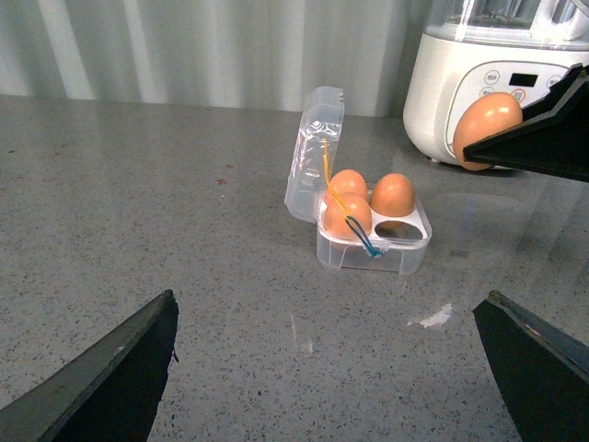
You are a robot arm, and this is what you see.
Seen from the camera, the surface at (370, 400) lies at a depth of 21.8 cm.
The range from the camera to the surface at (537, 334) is 7.9 cm.
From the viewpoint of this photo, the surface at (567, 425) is 7.3 cm away.
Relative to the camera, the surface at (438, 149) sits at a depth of 50.7 cm.
